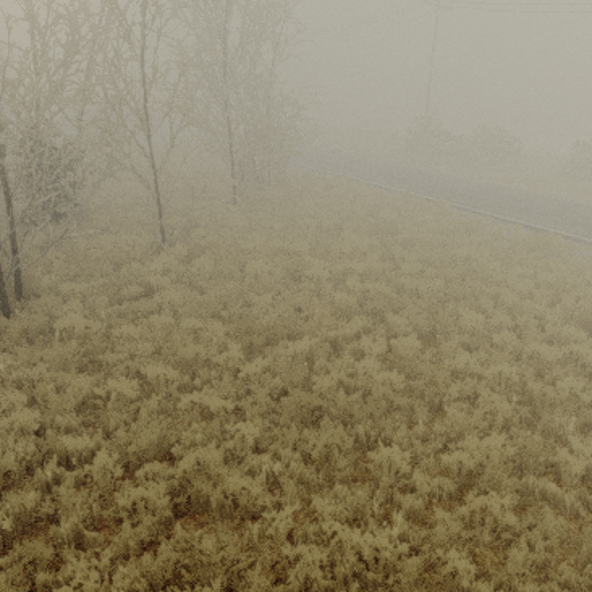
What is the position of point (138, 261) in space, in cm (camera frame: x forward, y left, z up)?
(1490, 411, 98)

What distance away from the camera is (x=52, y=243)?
12313 mm

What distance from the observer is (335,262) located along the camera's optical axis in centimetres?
1485

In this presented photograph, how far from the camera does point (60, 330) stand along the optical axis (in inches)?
437

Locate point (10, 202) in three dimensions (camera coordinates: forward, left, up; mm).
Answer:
(11575, 5635, 1923)

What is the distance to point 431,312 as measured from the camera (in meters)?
11.5

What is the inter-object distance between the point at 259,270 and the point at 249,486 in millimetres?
8076

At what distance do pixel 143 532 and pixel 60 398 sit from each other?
3009 millimetres

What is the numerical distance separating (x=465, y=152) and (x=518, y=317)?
30993mm

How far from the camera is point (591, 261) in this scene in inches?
611

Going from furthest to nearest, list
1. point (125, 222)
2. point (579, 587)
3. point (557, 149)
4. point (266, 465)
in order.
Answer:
point (557, 149)
point (125, 222)
point (266, 465)
point (579, 587)

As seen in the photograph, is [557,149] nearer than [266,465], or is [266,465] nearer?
[266,465]

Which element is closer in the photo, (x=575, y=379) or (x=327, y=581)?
(x=327, y=581)

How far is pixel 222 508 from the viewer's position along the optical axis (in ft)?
21.3

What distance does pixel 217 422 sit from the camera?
24.8 feet

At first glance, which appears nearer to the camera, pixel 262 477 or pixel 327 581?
pixel 327 581

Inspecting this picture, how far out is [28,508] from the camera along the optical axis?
6.47 m

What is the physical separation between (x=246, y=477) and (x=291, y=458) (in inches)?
27.8

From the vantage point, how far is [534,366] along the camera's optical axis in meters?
9.26

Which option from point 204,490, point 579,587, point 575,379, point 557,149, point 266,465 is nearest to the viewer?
point 579,587

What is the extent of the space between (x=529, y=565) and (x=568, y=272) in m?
11.0
